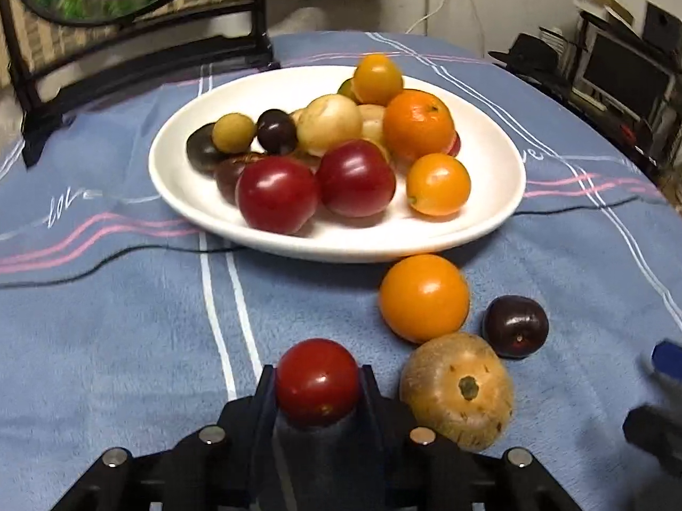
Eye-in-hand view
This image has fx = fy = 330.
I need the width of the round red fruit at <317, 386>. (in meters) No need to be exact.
0.03 m
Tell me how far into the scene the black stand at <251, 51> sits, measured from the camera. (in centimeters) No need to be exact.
35 cm
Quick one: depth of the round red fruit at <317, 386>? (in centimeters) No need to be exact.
10 cm
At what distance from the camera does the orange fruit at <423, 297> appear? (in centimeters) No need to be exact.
12 cm
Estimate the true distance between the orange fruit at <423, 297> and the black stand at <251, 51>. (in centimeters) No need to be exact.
42 cm
